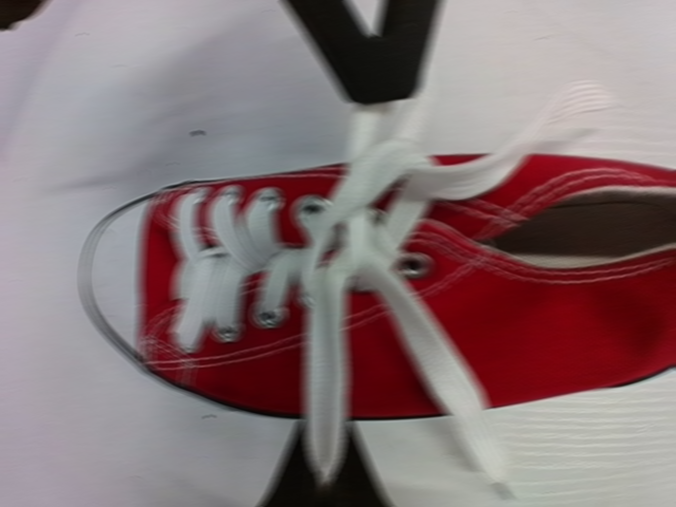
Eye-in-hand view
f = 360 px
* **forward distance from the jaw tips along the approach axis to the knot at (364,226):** 1.1 centimeters
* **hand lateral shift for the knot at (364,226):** 0.8 centimeters right
